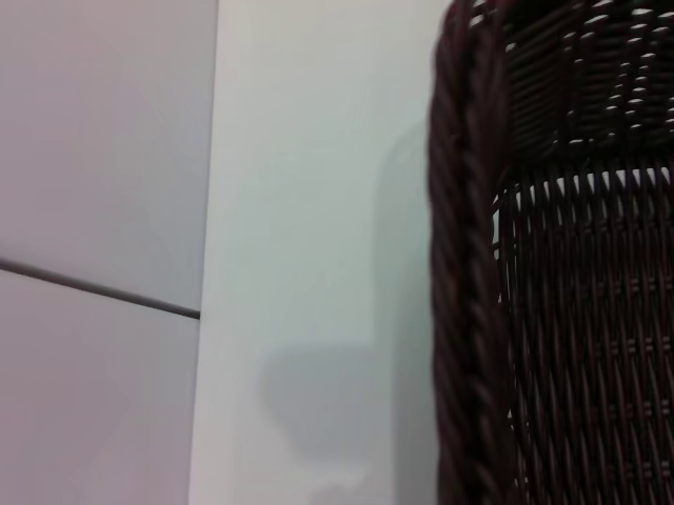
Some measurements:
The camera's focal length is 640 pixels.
1. Quick one: depth of point <99, 43>?
265 mm
2. How much further from the lens than point <147, 197> is point <372, 29>?
61 mm
3. Q: distance between point <399, 85> and point <226, 107>?
103 mm
